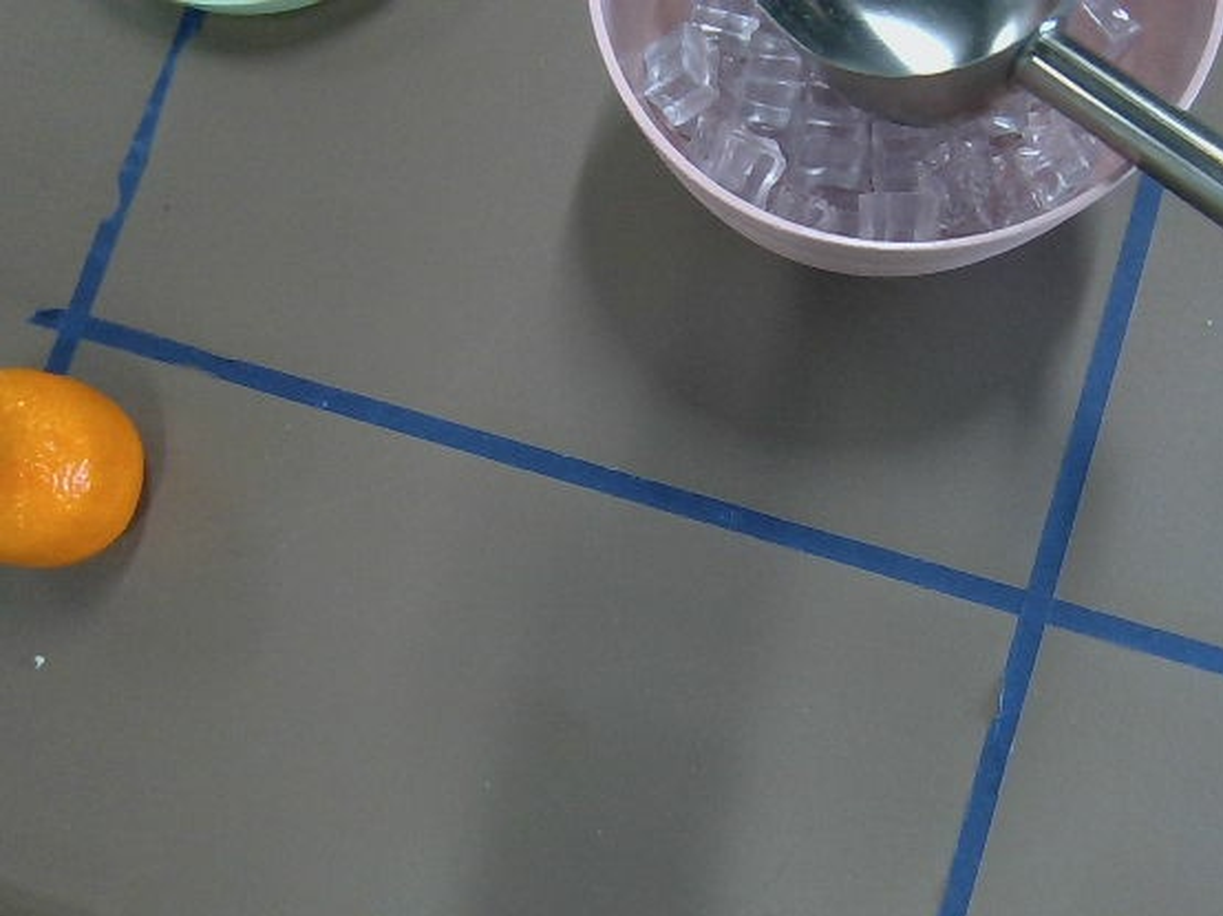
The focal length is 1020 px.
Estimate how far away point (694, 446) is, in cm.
39.6
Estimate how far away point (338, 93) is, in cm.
42.2
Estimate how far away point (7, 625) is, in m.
0.401
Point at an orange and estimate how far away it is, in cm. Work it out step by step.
Position in the image: (71, 446)
Edges: (71, 378), (71, 561)
Size in pixels = 561 - 378 = 183 px
Actual size: about 6.8 cm
Distance = focal length * actual size / size in pixels = 1020 * 6.8 / 183 = 37.9 cm
